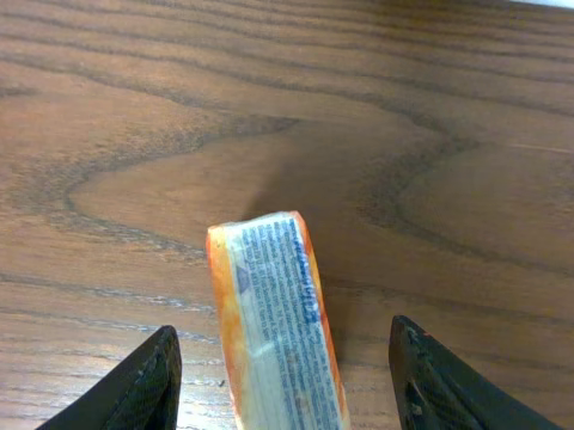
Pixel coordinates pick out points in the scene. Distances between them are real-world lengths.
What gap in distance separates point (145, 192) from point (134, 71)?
5.3 cm

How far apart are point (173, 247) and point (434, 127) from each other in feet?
0.393

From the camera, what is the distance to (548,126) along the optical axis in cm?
16.9

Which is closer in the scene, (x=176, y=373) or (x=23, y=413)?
(x=176, y=373)

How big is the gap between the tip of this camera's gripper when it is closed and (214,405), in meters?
0.071

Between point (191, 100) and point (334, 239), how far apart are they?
8.3cm

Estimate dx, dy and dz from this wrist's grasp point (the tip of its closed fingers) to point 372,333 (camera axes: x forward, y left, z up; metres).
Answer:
(0.060, -0.037, -0.013)

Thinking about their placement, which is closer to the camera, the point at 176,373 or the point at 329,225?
the point at 176,373

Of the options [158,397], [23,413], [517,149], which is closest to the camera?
[158,397]

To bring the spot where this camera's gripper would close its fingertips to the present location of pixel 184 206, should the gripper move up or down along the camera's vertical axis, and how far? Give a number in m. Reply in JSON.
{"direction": "up", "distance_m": 0.038}

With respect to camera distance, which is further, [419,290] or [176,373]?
[419,290]

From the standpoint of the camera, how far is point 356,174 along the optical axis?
162mm

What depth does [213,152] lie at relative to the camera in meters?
0.159

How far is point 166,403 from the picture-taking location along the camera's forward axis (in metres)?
0.087

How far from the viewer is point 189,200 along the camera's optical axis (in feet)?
0.514

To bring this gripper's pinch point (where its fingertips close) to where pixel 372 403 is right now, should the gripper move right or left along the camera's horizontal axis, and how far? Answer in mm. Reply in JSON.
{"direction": "right", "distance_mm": 36}

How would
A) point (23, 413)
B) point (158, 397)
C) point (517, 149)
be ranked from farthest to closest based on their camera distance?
point (517, 149), point (23, 413), point (158, 397)

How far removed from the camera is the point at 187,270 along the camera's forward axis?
0.503 feet

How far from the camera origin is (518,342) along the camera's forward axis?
0.518 ft

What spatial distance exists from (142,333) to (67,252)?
0.044 m

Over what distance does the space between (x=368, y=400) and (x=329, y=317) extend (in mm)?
36

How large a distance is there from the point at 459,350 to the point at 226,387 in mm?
93

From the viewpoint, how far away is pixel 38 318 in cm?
14.8

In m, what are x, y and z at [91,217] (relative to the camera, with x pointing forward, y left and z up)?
(0.153, 0.079, -0.001)

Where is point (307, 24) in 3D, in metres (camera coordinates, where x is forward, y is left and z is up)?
(0.168, -0.009, 0.083)

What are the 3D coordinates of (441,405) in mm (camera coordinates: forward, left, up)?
(71, -28, -35)

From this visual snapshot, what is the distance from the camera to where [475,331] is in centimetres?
15.7
